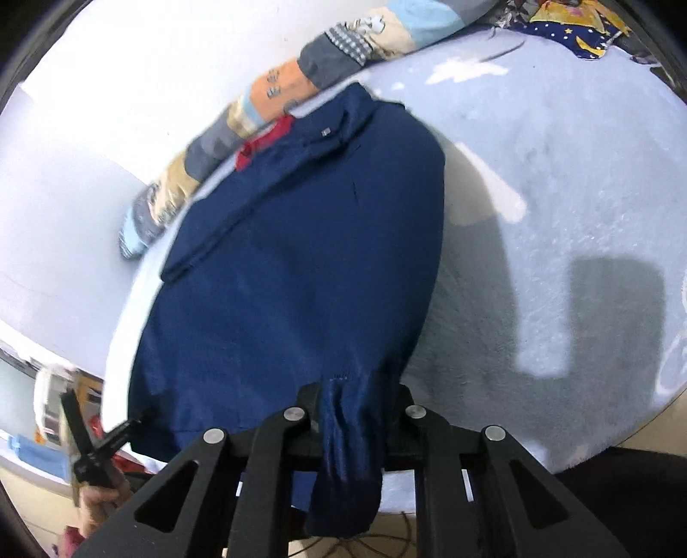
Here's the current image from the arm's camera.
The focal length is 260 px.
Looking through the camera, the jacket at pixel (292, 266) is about 9.0 in away.
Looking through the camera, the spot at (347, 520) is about 2.4 in away.
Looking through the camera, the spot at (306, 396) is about 3.6 in away.
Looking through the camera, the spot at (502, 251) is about 5.6 in away.
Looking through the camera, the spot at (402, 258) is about 5.2 in away.
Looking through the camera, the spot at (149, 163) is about 39.7 in away.
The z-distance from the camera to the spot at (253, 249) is 11.2 in.
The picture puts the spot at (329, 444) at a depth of 2.8 in.
